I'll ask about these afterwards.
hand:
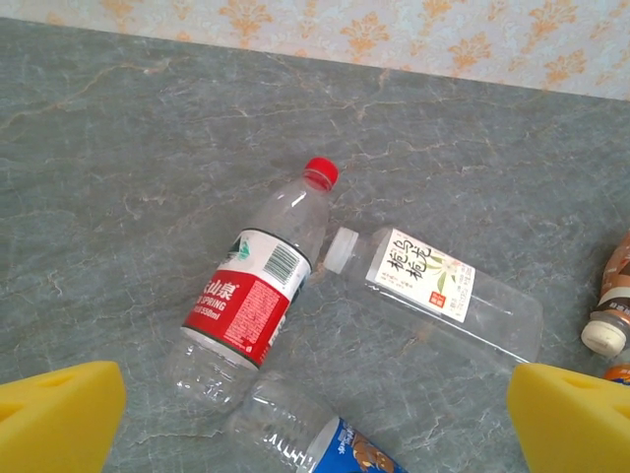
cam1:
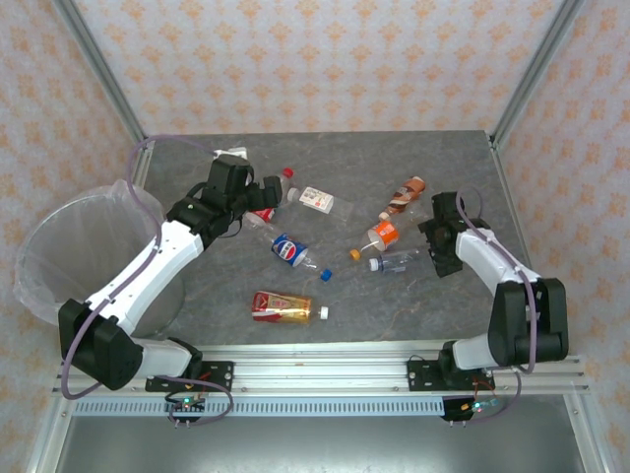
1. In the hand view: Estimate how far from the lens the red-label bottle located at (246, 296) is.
279 millimeters.
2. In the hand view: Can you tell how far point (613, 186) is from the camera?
493 millimeters.
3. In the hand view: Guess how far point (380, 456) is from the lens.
267 millimeters.
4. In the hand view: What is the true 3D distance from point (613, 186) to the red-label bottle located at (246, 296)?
496 millimeters.
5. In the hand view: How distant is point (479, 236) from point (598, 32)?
315 millimeters.
